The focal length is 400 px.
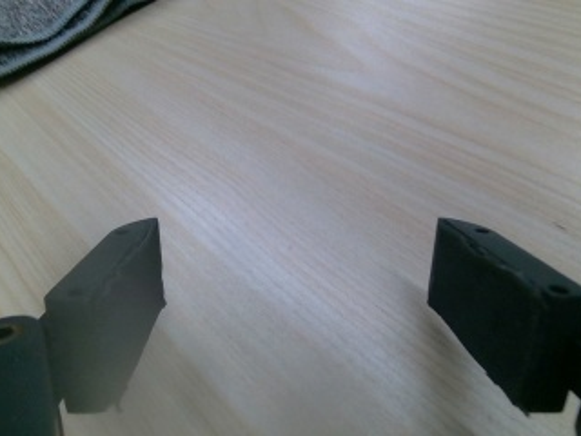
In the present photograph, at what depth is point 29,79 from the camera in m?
0.194

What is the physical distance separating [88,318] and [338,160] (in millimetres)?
107

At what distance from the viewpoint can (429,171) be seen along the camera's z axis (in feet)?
0.463

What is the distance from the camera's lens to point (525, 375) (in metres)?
0.070

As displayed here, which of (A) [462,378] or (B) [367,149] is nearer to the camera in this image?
(A) [462,378]

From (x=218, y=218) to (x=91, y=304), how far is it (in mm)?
78

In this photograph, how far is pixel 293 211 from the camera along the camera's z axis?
137mm

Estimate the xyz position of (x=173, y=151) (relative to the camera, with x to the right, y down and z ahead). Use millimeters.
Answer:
(-48, -27, 157)

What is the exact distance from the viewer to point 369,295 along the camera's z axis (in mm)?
118

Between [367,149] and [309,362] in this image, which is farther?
[367,149]

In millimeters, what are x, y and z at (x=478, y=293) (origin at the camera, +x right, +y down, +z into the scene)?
(36, 15, 79)

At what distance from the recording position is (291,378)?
107 mm

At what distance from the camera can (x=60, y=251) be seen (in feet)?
0.443

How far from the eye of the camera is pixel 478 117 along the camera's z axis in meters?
0.153

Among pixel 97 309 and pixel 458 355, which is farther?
pixel 458 355

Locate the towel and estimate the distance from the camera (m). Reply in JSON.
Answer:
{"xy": [13, 31], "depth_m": 0.191}

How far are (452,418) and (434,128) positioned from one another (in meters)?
0.099
